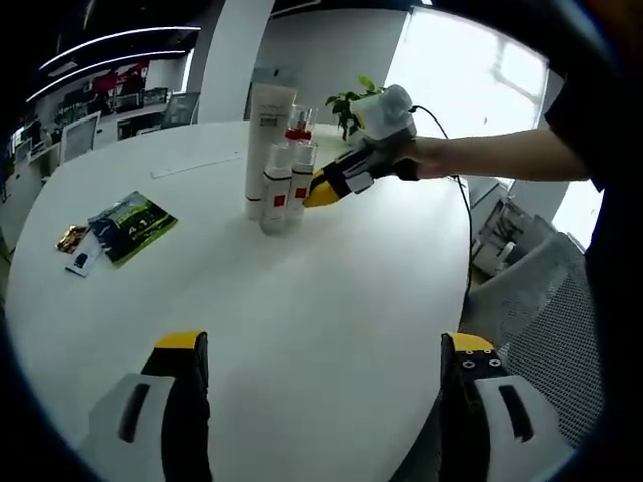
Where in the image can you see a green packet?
(131,221)

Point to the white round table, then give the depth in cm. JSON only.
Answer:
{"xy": [332, 271], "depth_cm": 25.3}

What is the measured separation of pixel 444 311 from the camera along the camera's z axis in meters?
0.242

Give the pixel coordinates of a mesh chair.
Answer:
(543, 301)

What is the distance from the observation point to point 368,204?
431 mm

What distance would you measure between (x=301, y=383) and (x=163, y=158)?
1.896 feet

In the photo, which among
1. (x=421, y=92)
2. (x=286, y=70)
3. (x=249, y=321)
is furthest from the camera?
(x=286, y=70)

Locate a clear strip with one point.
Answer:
(197, 167)

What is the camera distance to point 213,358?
0.136 metres

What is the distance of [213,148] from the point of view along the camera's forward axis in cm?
50.9

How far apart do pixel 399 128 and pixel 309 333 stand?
9.80 inches

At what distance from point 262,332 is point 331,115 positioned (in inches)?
112.72

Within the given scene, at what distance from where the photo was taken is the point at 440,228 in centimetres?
44.6

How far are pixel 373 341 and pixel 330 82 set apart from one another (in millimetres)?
3000

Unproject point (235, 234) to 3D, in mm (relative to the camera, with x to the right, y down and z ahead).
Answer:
(-118, -8, 260)

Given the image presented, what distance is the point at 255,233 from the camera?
0.893 ft

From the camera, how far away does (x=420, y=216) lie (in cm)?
46.4

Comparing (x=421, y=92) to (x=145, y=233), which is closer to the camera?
(x=145, y=233)

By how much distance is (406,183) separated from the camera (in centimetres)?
66.4

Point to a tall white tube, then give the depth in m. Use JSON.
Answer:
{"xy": [269, 110], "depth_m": 0.210}

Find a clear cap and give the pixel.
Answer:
[298,126]

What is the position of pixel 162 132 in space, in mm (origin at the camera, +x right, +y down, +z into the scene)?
(-680, -452, 598)

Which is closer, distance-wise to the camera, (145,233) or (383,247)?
(145,233)
